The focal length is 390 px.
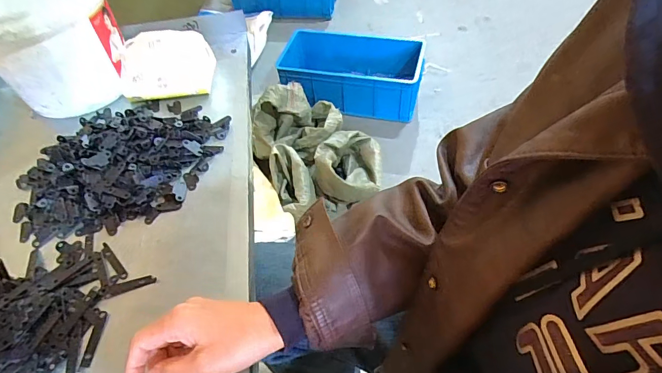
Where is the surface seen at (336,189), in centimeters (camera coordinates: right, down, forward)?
(1.6, 1.0, 131.0)

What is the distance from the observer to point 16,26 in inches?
17.90

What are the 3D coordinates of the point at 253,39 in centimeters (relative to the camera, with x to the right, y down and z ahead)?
(-39.4, -74.6, 200.5)

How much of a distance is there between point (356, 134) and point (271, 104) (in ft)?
1.072

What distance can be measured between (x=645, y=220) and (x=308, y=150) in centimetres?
136.9

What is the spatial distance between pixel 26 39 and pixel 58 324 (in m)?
0.337

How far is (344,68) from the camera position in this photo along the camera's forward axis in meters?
1.808

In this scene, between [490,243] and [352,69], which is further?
[352,69]

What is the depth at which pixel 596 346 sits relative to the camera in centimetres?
17.9

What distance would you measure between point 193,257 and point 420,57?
4.690 ft

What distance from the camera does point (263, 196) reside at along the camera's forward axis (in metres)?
1.348

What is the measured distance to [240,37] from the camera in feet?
2.199

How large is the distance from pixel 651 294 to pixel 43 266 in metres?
0.508

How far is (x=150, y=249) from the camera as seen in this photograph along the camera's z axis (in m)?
0.417

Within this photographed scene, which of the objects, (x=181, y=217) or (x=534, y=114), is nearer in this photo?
(x=534, y=114)

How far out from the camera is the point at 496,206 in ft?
0.812

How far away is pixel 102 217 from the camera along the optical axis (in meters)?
0.447

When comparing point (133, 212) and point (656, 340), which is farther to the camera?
point (133, 212)

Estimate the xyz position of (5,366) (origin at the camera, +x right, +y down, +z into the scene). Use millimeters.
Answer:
(-285, 157, 342)

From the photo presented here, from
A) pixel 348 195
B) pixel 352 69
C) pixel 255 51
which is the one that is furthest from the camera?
pixel 255 51

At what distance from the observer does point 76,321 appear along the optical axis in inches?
14.54

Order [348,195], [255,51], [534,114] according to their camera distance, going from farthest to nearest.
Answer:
[255,51], [348,195], [534,114]

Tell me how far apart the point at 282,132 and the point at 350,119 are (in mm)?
346
